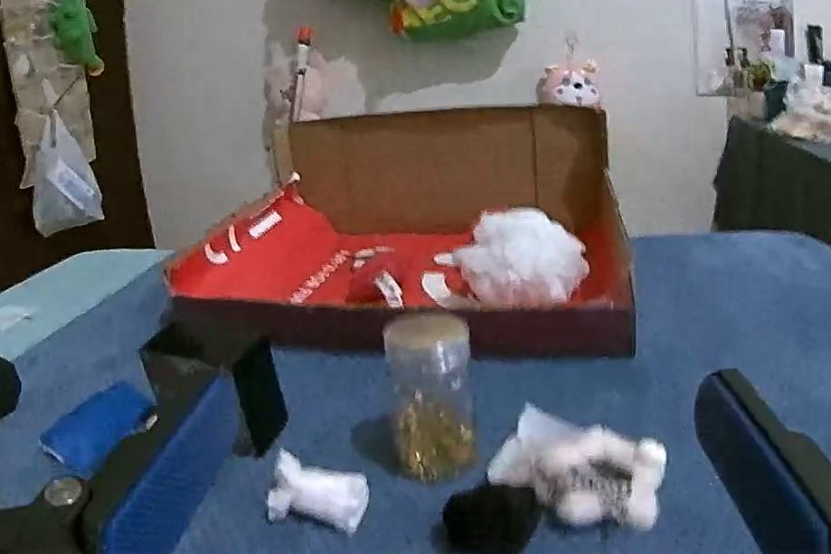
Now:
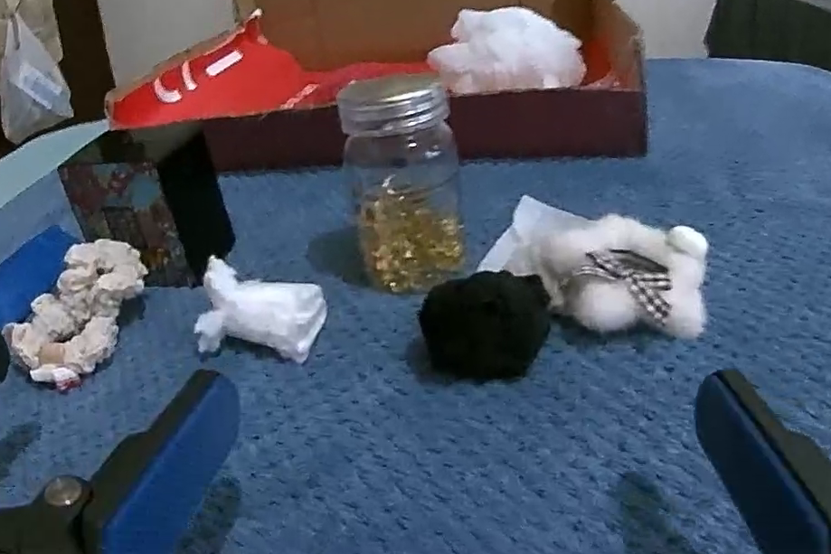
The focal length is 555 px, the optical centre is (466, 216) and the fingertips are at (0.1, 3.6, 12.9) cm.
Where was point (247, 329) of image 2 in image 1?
[311, 509]
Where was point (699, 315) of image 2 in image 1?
[652, 513]
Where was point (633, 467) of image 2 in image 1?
out of view
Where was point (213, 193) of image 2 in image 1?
[273, 385]
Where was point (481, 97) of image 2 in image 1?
[496, 311]
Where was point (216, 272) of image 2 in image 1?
[285, 464]
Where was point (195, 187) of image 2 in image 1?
[256, 376]
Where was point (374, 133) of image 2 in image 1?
[413, 374]
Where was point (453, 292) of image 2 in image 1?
[468, 498]
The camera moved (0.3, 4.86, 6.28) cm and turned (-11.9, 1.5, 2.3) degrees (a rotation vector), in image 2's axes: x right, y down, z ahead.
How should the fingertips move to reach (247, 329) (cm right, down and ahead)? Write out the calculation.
Same point in image 1: (311, 509)
Lens distortion: too large to triangulate
Depth by eye ~ 18.0 cm
Right of the camera ~ -7.6 cm
Down from the camera ~ 4.0 cm
Offset = (right, down, depth) - fingertips = (-7.6, 4.0, 18.0) - (0.1, 3.6, 12.9) = (-7.7, 0.4, 5.1) cm
Between the fingers? no
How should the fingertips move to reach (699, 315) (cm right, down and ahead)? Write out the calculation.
Same point in image 1: (652, 513)
Lens distortion: too large to triangulate
Depth by eye ~ 17.0 cm
Right of the camera ~ 7.7 cm
Down from the camera ~ 3.3 cm
Offset = (right, down, depth) - fingertips = (7.7, 3.3, 17.0) - (0.1, 3.6, 12.9) = (7.6, -0.3, 4.1) cm
Between the fingers? no
